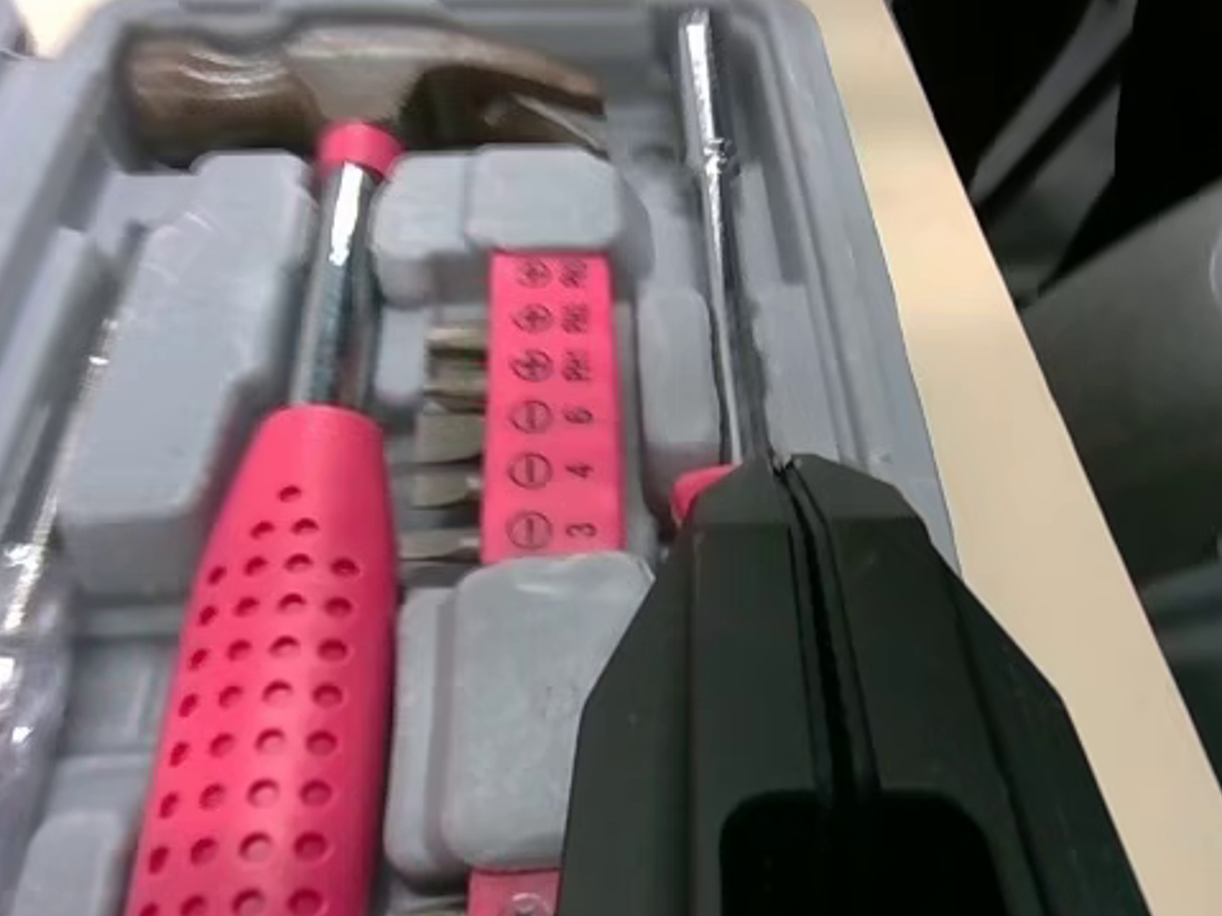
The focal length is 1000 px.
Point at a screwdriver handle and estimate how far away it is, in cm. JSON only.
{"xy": [246, 904], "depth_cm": 8.5}
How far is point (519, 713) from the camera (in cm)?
9.3
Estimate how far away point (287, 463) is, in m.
0.11
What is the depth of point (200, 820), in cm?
8.8
